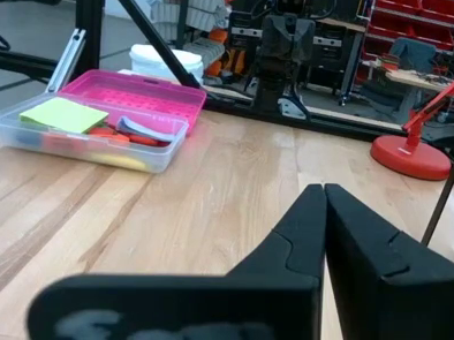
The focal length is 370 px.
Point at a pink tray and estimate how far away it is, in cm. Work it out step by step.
Position in the image: (141, 92)
Edges: (79, 77), (199, 112)
Size in pixels = sqrt((199 - 79)^2 + (112 - 77)^2) = 125 px
Physical size ≈ 21.6 cm
Distance = focal length * physical size / size in pixels = 370 * 21.6 / 125 = 63.9 cm
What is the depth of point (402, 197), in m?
0.560
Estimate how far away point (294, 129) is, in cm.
74.7
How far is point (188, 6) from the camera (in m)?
2.562
